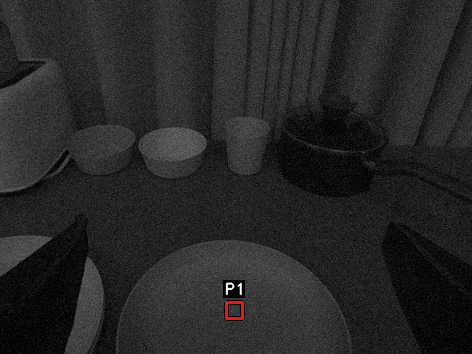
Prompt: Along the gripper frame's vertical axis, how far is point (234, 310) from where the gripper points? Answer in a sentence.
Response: Relative to where the jaws point in the wrist view, point (234, 310) is 10.6 inches down.

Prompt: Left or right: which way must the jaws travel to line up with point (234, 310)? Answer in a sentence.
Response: In this image, point (234, 310) sits on the gripper's right.

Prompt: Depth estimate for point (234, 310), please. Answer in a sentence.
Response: Measured from the camera, point (234, 310) is 15.1 inches away.

